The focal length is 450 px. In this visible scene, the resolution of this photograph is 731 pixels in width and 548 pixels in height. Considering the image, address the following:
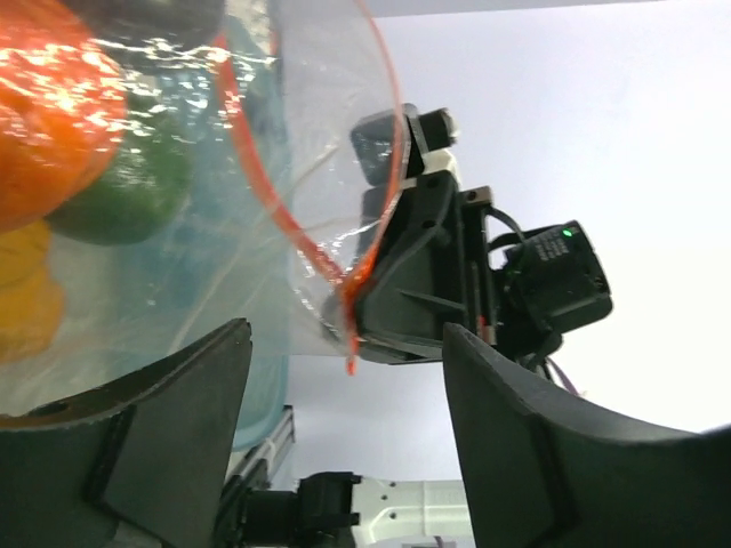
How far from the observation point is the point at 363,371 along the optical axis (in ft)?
2.721

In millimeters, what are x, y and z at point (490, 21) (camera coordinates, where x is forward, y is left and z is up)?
(784, -224, 453)

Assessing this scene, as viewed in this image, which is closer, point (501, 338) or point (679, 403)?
point (501, 338)

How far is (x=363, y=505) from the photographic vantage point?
1.662 ft

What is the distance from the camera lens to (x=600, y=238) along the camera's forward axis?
0.782 m

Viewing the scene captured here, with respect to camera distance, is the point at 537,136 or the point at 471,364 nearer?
the point at 471,364

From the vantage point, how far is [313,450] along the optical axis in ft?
2.775

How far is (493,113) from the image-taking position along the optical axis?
2.591 feet

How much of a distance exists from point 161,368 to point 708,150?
37.32 inches

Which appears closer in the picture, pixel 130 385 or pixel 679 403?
pixel 130 385

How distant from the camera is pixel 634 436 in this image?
6.0 centimetres

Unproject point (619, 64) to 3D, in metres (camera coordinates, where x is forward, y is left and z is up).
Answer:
(0.766, -0.443, 0.368)

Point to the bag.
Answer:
[230,171]

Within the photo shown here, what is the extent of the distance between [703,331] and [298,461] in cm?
76.6

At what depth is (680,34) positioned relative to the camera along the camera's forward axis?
75.5 centimetres

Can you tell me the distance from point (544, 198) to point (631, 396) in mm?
385

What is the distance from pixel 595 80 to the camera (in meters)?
0.770

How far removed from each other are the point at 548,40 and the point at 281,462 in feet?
2.849
